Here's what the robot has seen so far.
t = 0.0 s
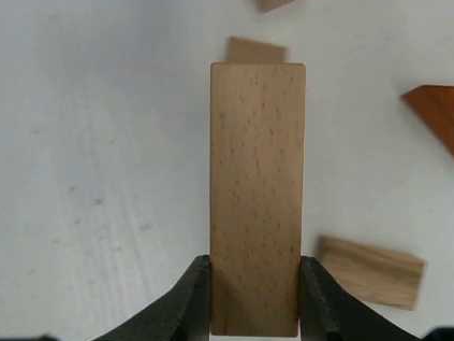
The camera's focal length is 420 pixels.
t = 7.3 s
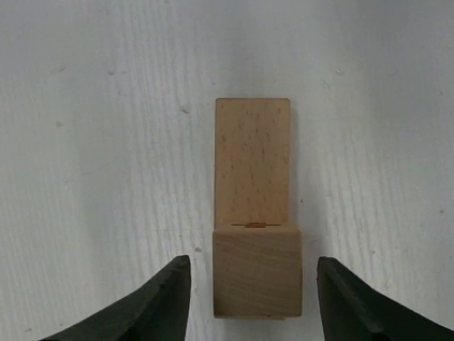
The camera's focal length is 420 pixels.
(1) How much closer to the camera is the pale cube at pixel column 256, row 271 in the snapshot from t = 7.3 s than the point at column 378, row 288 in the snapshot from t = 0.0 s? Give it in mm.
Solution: 85 mm.
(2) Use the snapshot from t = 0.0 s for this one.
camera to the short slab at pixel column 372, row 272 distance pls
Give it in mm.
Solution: 224 mm.
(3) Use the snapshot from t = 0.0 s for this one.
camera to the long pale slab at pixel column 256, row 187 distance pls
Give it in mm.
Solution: 133 mm.
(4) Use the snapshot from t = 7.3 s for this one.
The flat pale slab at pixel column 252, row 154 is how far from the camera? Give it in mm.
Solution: 169 mm.
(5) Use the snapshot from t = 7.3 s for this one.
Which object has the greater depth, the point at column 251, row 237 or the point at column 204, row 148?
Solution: The point at column 204, row 148.
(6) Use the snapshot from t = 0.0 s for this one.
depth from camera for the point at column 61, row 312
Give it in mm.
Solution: 234 mm.
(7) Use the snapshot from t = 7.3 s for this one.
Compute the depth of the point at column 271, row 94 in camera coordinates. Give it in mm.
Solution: 184 mm.
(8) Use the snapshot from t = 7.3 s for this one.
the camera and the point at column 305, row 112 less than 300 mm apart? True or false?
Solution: True.
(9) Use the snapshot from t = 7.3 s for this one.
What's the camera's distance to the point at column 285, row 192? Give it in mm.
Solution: 166 mm.
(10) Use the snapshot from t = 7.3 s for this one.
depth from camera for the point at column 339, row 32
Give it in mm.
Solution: 181 mm.
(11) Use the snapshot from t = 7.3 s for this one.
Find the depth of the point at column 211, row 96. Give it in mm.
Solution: 186 mm.
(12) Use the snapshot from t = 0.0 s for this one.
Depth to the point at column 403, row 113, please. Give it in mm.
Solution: 242 mm.
